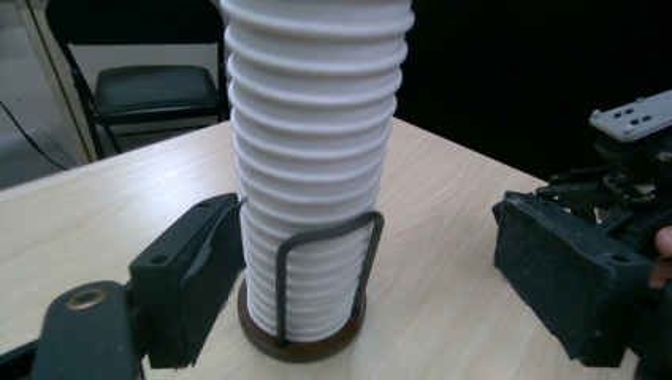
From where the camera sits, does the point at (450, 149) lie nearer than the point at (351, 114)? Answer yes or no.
No
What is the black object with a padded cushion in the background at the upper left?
It is a black folding chair.
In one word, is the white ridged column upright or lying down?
Upright
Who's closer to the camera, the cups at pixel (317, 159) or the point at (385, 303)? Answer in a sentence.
The nearer one is the cups at pixel (317, 159).
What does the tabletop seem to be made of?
Light wood or wood laminate
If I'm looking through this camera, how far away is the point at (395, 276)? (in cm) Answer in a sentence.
I'd estimate 33.0 cm.
